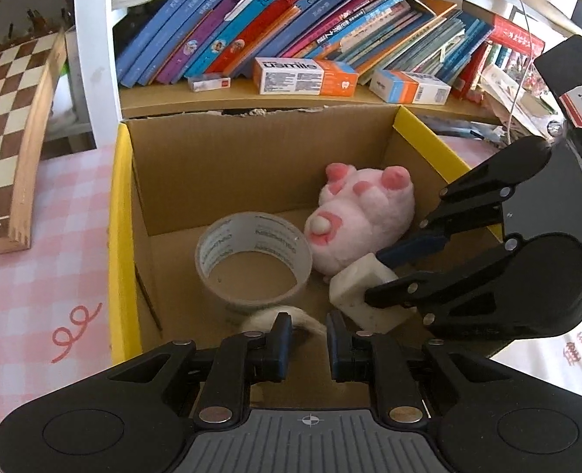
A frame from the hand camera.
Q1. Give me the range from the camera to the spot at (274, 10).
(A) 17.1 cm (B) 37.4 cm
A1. B

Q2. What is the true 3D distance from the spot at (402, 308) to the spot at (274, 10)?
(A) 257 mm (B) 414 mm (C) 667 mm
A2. B

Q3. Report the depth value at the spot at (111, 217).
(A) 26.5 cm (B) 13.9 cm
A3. B

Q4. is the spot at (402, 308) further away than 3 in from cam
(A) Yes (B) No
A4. A

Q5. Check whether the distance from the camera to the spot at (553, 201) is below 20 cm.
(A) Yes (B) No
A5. A

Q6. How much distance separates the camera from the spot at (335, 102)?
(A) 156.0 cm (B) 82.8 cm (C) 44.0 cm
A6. C

